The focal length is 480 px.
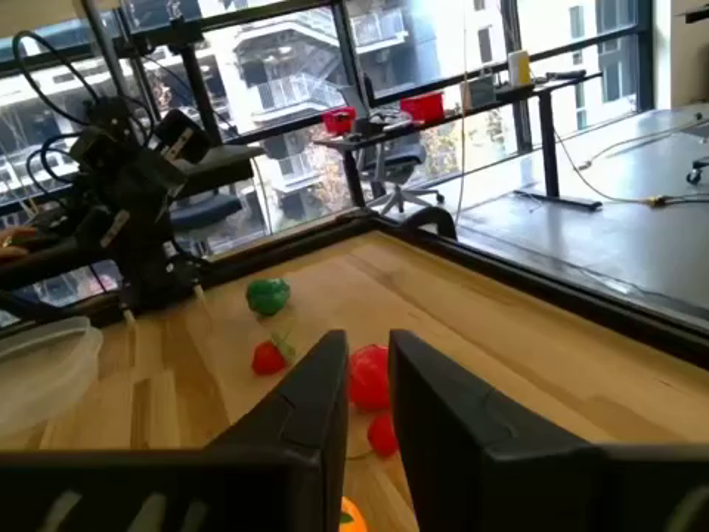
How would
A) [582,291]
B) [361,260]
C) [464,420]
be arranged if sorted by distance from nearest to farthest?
1. [464,420]
2. [582,291]
3. [361,260]

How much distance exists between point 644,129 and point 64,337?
538.7 cm

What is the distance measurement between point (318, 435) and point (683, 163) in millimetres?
4497

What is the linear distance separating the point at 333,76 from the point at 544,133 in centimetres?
166.2

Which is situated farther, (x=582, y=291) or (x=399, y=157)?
(x=399, y=157)

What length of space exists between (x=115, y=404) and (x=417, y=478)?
48.8 centimetres

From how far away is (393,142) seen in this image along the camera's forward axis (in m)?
3.999

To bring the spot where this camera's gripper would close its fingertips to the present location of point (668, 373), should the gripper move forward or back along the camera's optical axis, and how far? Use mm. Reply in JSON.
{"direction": "forward", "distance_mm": 250}

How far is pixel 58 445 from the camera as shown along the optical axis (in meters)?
0.436

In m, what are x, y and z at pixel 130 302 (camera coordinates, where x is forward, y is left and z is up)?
(0.715, 0.342, -0.055)

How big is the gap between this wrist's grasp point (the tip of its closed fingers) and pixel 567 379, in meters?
0.319

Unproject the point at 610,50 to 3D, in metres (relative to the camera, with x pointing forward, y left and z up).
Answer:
(4.804, -2.487, 2.093)

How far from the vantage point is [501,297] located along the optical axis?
1.722 ft

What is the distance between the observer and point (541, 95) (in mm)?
3068

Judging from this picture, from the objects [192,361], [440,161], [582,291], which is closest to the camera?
[582,291]

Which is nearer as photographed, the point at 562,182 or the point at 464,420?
the point at 464,420

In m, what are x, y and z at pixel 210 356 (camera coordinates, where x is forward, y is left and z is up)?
(0.539, 0.164, -0.104)

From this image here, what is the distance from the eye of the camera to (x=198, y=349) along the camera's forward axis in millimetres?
566

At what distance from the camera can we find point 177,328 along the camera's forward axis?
0.640 m

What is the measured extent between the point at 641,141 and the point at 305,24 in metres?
3.217

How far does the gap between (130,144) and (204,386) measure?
29.6 centimetres

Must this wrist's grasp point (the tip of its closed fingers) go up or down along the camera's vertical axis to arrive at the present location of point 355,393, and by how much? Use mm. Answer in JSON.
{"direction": "down", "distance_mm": 80}

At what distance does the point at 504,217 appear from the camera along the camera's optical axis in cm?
362.5

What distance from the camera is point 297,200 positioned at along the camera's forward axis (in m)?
3.891

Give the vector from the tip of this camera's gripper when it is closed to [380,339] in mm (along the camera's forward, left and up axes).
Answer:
(387, -21, -56)

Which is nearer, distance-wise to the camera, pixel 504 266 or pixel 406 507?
pixel 406 507

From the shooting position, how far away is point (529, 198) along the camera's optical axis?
3911mm
